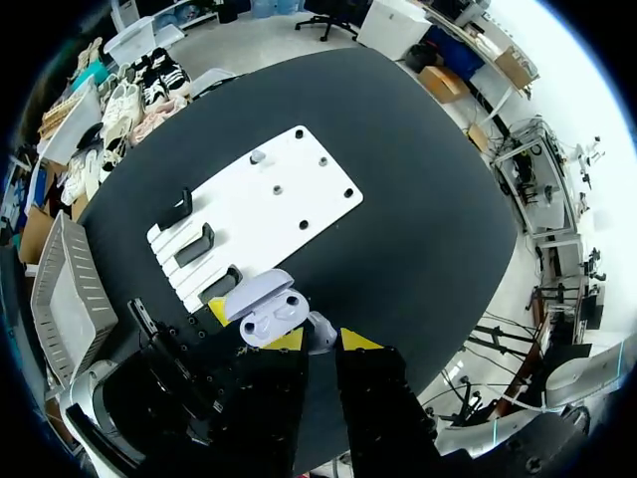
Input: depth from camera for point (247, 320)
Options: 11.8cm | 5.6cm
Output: 11.8cm
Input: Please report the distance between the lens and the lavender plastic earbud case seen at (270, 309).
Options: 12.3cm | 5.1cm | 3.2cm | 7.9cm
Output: 12.3cm
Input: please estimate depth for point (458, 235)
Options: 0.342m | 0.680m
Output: 0.342m
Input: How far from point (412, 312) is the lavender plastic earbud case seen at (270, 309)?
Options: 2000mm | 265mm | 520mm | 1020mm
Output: 265mm
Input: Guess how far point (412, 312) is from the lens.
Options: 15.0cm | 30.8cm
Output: 30.8cm
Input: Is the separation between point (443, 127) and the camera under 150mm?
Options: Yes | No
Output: No
